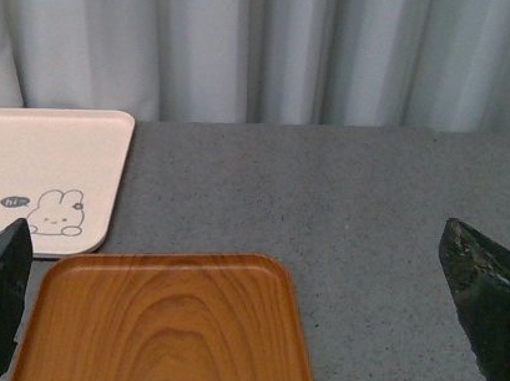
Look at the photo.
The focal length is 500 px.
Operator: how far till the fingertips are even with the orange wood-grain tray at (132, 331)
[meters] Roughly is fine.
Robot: 0.18 meters forward.
